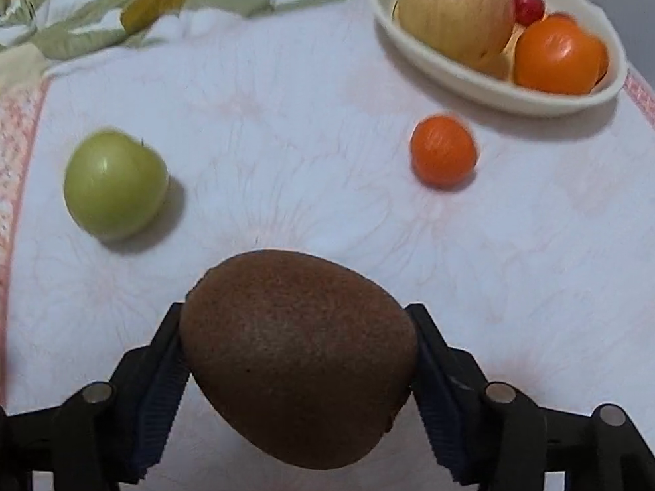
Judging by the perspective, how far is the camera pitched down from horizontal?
65°.
